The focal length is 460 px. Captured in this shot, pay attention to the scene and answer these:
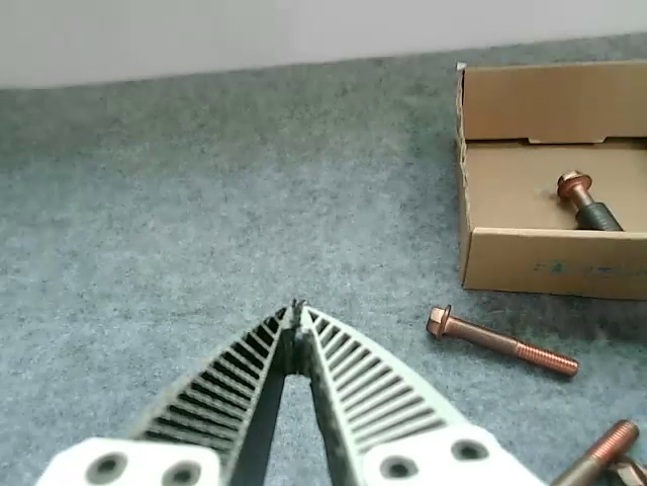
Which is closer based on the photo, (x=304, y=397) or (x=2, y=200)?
(x=304, y=397)

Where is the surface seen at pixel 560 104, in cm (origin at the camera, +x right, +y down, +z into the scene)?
(16.4, -9.5, 31.6)

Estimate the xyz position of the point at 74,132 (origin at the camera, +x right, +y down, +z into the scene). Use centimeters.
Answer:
(-24.2, -10.8, 44.7)

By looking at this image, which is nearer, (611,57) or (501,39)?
(611,57)

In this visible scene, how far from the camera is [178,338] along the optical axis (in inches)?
10.91

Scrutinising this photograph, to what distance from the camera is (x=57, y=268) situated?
33.1 cm

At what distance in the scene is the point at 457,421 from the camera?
8.2 centimetres

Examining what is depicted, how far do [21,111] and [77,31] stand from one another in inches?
4.21

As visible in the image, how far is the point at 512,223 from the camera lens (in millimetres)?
293

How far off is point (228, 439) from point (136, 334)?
22.6cm

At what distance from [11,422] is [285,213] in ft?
0.68

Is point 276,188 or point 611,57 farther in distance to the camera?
point 611,57

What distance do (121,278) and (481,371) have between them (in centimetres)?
23.8

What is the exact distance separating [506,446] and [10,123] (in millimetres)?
536

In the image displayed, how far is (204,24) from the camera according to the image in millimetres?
448

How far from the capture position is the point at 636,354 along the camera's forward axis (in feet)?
0.76

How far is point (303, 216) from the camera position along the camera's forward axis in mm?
328

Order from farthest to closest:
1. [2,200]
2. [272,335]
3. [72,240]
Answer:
1. [2,200]
2. [72,240]
3. [272,335]

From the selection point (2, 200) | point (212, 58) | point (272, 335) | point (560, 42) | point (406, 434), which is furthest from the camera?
point (212, 58)

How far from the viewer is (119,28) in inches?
18.06

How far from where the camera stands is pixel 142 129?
433 millimetres

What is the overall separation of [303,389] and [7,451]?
0.17 meters

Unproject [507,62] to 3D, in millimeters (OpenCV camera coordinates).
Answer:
(168, -163, 415)
